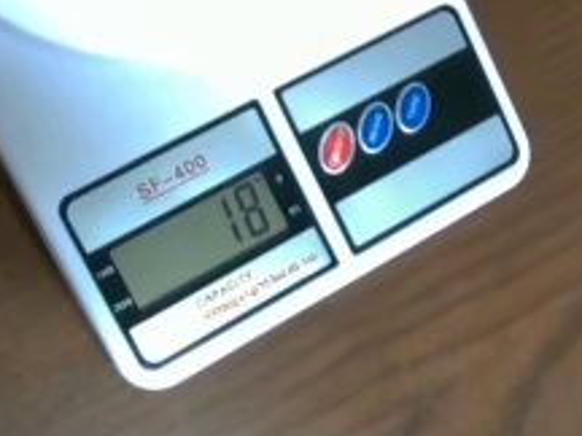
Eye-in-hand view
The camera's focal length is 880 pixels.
Q1. Report the depth value at the point at (542, 367). Use cm. A rough figure will do.
A1. ~30 cm

Q2. The point at (184, 103) — depth, in cm? A rough figure will do.
A2. ~26 cm

Q3. What's the distance from my viewpoint to the point at (273, 359), in cm? A rough figure will do.
A3. ~27 cm

Q4. what is distance of the point at (400, 149) to the camera
Use cm. A rough figure will do.
A4. ~28 cm

